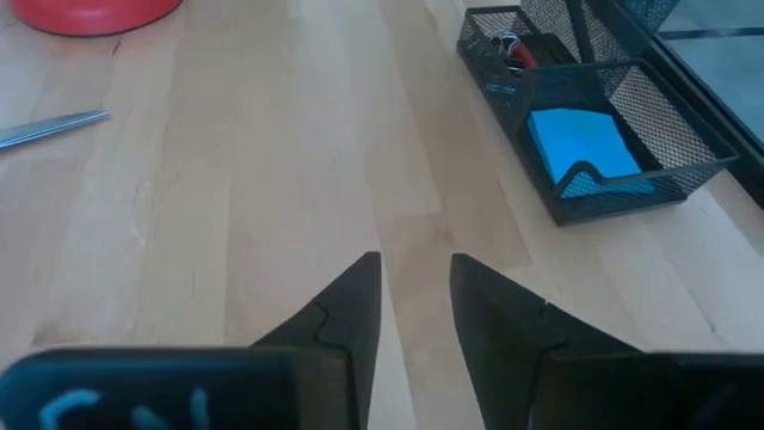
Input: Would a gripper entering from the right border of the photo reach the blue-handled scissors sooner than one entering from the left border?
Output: No.
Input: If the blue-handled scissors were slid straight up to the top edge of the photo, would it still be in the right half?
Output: No.
